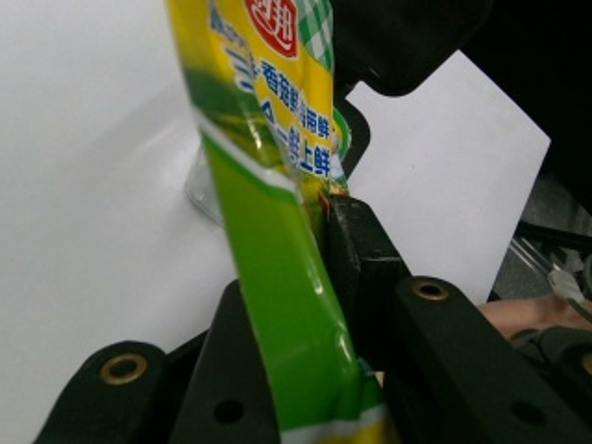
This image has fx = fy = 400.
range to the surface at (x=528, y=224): 140.7 cm
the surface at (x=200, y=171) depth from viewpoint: 26.6 cm
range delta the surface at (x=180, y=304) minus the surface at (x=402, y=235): -8.8 cm
